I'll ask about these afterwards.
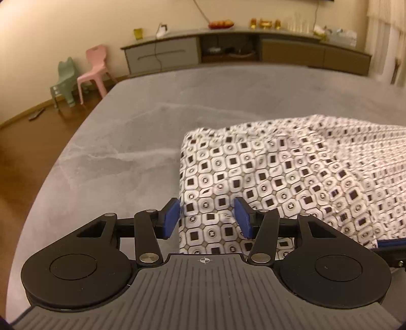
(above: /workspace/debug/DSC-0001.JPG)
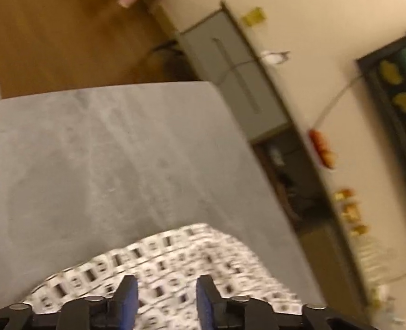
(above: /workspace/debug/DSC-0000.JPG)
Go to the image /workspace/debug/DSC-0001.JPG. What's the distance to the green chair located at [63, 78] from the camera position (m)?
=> 1.57
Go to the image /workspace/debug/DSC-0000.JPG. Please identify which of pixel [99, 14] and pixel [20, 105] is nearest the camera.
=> pixel [20, 105]
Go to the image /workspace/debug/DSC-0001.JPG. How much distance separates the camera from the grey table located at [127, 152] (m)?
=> 0.27
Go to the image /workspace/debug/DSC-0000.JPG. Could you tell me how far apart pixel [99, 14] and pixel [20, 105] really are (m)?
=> 1.45
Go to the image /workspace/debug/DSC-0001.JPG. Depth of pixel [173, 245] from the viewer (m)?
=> 0.16
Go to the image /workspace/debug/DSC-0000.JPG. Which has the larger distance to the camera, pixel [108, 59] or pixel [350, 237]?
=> pixel [350, 237]
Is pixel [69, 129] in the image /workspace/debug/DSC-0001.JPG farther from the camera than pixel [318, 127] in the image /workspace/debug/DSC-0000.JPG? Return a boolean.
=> False
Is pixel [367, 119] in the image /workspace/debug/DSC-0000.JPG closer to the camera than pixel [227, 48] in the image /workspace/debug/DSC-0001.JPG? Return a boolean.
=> False
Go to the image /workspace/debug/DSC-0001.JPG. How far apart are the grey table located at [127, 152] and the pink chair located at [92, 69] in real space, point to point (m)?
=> 1.99
